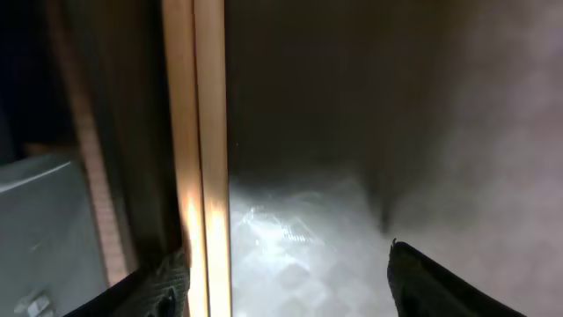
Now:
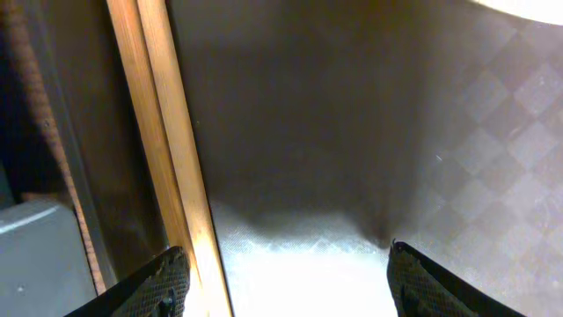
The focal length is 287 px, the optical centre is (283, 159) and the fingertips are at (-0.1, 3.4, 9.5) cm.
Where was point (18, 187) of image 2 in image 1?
[21, 139]
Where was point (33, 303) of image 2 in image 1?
[46, 261]
